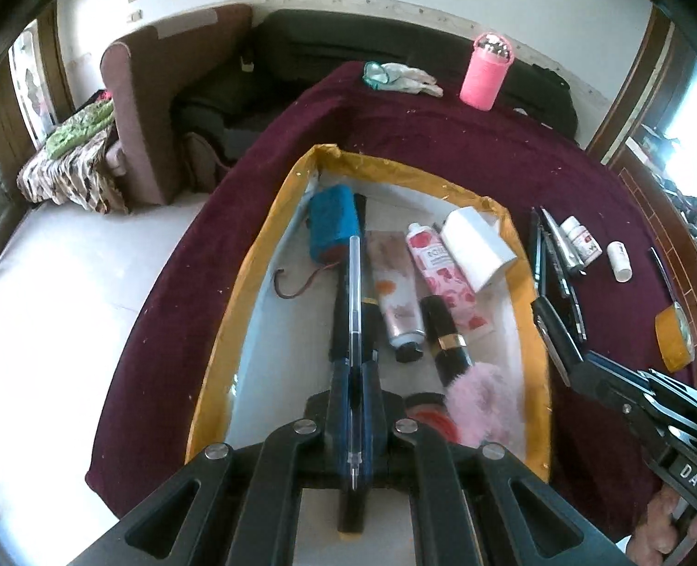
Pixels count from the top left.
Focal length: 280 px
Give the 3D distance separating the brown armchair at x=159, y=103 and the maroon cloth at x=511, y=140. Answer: about 125.5 cm
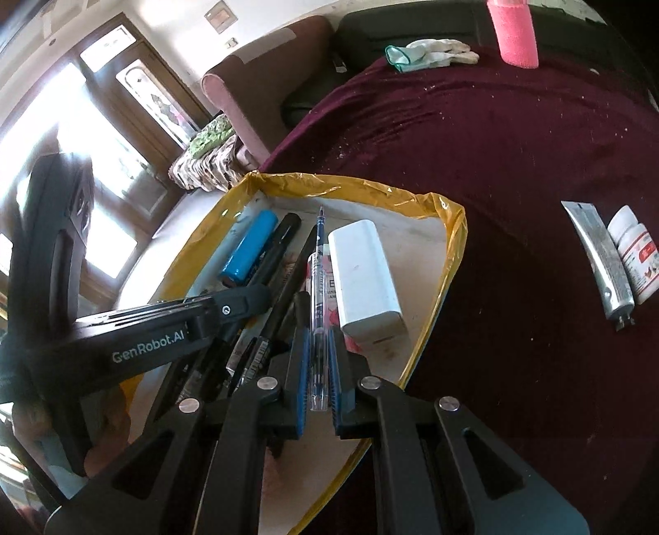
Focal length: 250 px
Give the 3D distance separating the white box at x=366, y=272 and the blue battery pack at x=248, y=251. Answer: about 10.6 cm
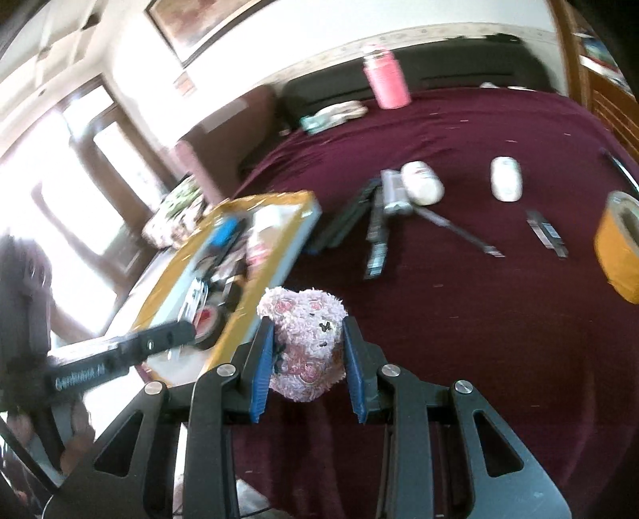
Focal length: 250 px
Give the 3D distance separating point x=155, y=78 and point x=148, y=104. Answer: about 42.0 cm
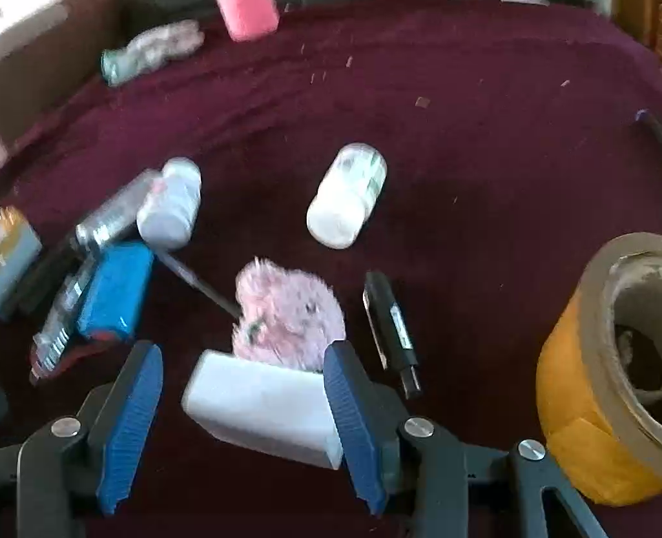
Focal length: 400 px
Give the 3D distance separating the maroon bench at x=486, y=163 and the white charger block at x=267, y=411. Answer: about 21.7 cm
